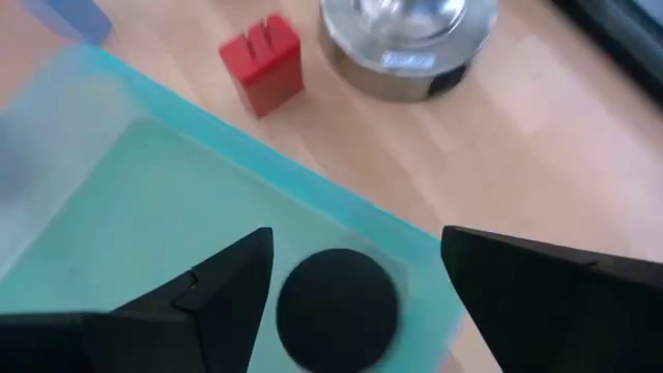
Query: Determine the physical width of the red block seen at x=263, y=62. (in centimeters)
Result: 5 cm or so.
